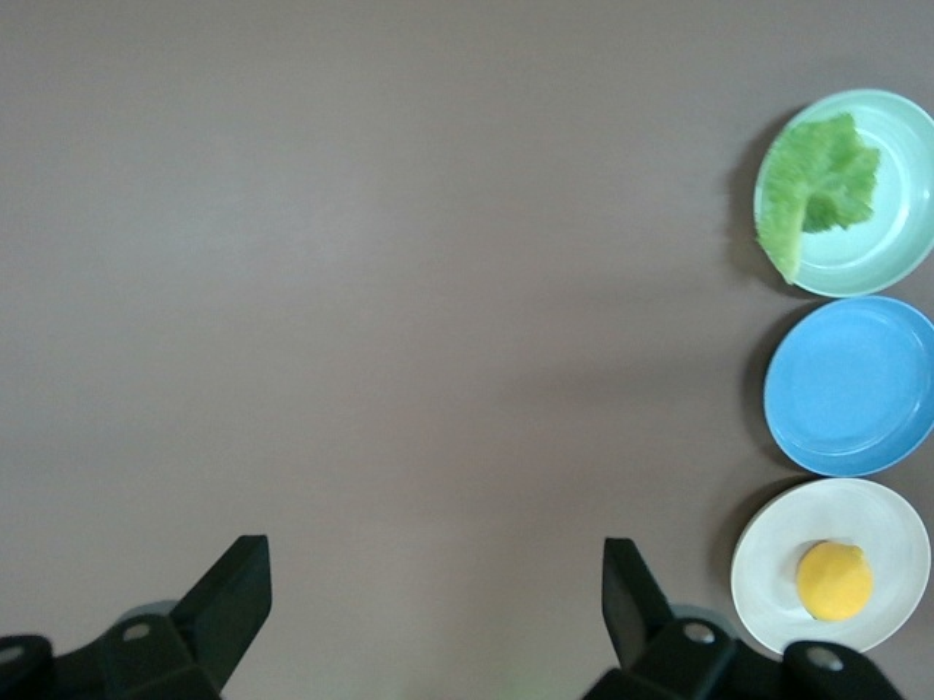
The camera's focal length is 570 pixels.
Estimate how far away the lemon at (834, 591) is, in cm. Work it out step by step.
Actual span ≈ 8.3 cm
Edges: (834, 541), (834, 620)
Span in pixels = 620 − 541 = 79 px
Distance = focal length × actual span / span in pixels = 570 × 8.3 / 79 = 59.9 cm
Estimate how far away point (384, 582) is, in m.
0.644
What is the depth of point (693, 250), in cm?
58.5
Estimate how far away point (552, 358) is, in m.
0.601
